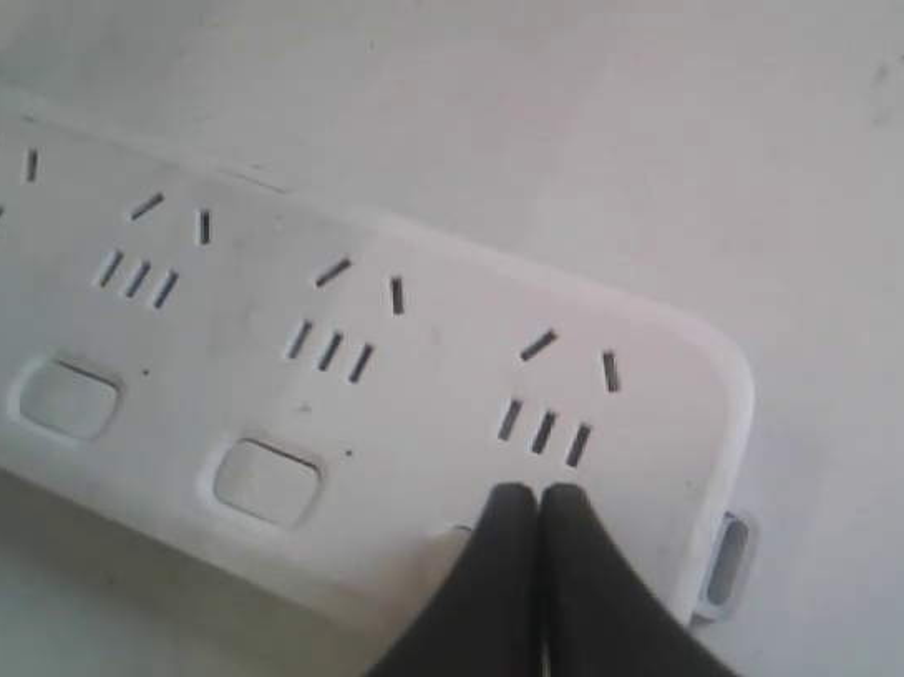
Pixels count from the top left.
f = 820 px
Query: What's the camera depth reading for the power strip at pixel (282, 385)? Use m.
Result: 0.130
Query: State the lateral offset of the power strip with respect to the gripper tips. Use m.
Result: 0.037 to the left
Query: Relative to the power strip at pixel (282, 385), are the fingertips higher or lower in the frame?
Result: lower
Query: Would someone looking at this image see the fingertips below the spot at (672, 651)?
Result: no
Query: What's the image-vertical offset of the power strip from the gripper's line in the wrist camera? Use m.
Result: 0.023 up
